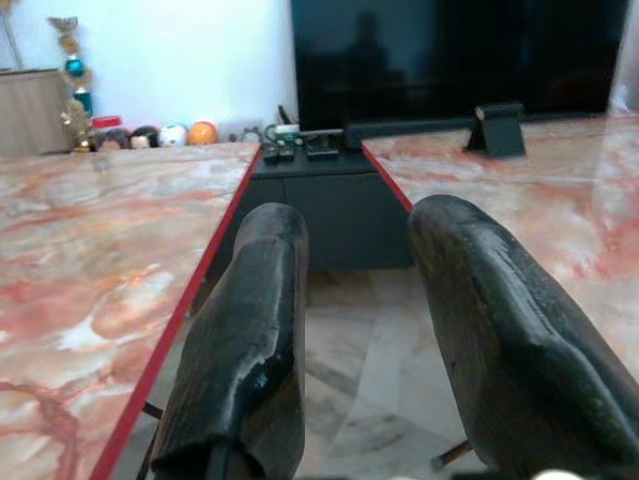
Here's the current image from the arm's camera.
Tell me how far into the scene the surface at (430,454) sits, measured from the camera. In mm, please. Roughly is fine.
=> 1069 mm
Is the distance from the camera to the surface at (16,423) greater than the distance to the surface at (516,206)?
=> No
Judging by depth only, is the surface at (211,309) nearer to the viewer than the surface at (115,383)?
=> Yes
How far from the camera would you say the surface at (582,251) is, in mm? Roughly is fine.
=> 401 mm
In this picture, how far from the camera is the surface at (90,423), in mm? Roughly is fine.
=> 254 mm
